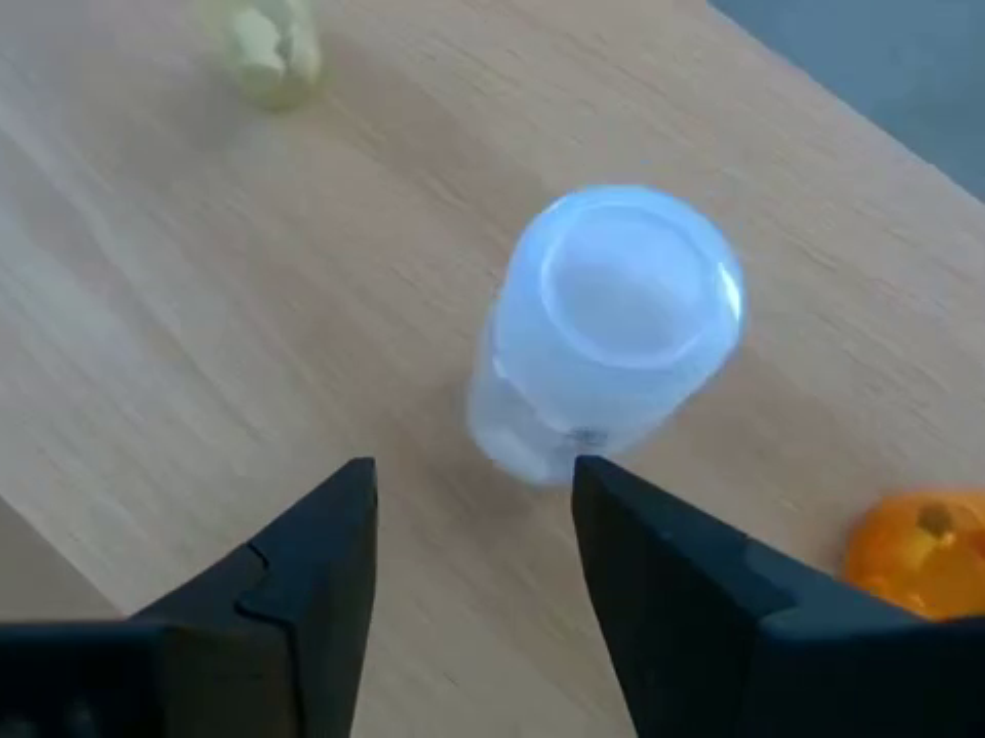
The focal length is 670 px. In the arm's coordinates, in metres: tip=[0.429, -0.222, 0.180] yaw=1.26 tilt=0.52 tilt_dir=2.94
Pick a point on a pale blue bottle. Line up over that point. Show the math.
Pale blue bottle: pixel (606, 329)
Where the gripper would land: (483, 481)
Gap right in the image ≈ 0.016 m
Gap up in the image ≈ 0.021 m
Image right, in the arm's axes = (cos(yaw), sin(yaw)) = (cos(1.26), sin(1.26)) = (0.306, 0.952)
Image up, in the arm's axes = (-sin(yaw), cos(yaw)) = (-0.952, 0.306)
Move = gap right × image right + gap up × image up = 0.016 × (0.306, 0.952) + 0.021 × (-0.952, 0.306) = (-0.015, 0.022) m
New position = tip + move = (0.429, -0.222) + (-0.015, 0.022) = (0.414, -0.200) m
Distance to move = √((-0.015)² + 0.022²) = 0.027 m
Lined up to begin with (within 0.02 m)? 0.027 ≥ 0.02, so no
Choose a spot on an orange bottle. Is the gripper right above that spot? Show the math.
Orange bottle: pixel (934, 550)
Where the gripper would land: (483, 481)
Gap right in the image ≈ 0.089 m
Gap up in the image ≈ -0.013 m
Image right, in the arm's axes = (cos(yaw), sin(yaw)) = (cos(1.26), sin(1.26)) = (0.306, 0.952)
Image up, in the arm's axes = (-sin(yaw), cos(yaw)) = (-0.952, 0.306)
Move = gap right × image right + gap up × image up = 0.089 × (0.306, 0.952) + (-0.013) × (-0.952, 0.306) = (0.040, 0.081) m
New position = tip + move = (0.429, -0.222) + (0.040, 0.081) = (0.469, -0.141) m
Distance to move = √(0.040² + 0.081²) = 0.090 m
Lined up (within 0.02 m)? 0.090 ≥ 0.02, so no
